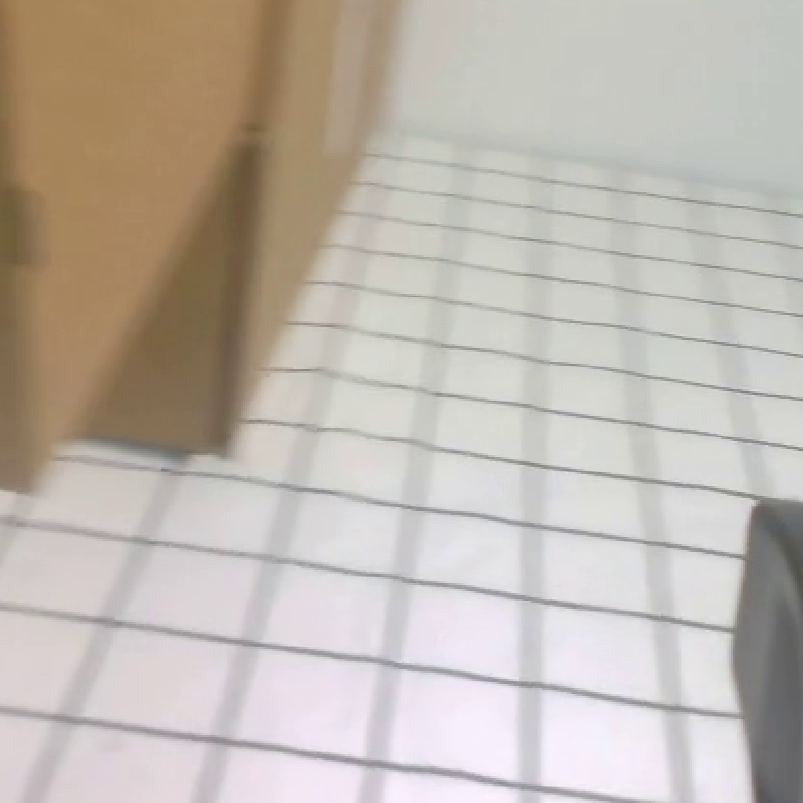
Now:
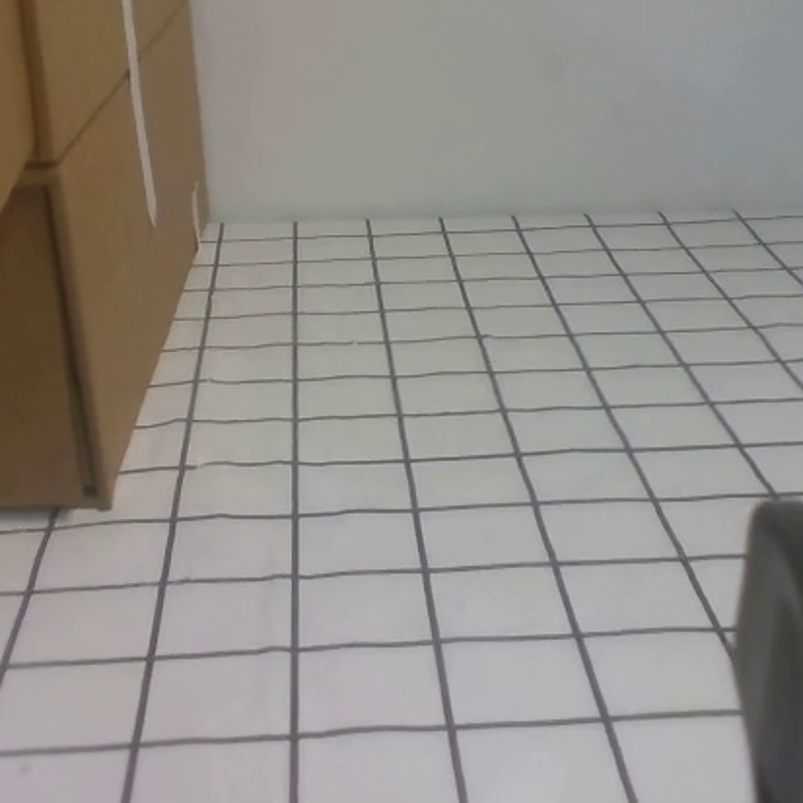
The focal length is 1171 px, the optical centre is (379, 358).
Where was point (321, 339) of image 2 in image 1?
[470, 299]
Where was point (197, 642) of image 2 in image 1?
[294, 634]
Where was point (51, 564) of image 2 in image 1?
[165, 514]
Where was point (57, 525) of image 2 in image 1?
[176, 469]
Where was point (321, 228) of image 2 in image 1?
[494, 160]
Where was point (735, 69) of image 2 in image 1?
out of view
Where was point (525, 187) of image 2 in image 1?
[713, 154]
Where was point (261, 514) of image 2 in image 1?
[378, 498]
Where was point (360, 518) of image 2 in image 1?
[475, 524]
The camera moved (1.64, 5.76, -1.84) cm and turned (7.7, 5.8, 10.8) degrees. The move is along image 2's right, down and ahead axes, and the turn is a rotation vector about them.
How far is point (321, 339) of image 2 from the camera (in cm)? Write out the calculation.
Match in image 1: (470, 299)
Lens distortion: small
Without the rotation = (470, 299) rotated by (-7.7, -5.8, -10.8) degrees = (354, 451)
Shift in y = 451 - 339 = 112 px
Pixels from centre = 451 - 358 = 93 px
Depth = (focal length × move down - pixels from centre × move ahead) / shift = (1171 × 5.76 - 93 × (-1.84)) / 112 = (6744.96 - (-171.12)) / 112 = 6916.08 / 112 = 61.8 cm
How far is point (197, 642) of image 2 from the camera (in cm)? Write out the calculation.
Match in image 1: (294, 634)
Lens distortion: small
Without the rotation = (294, 634) rotated by (-7.7, -5.8, -10.8) degrees = (240, 833)
Shift in y = 833 - 642 = 191 px
Pixels from centre = 833 - 358 = 475 px
Depth = (focal length × move down - pixels from centre × move ahead) / shift = (1171 × 5.76 - 475 × (-1.84)) / 191 = (6744.96 - (-874)) / 191 = 7618.96 / 191 = 39.9 cm
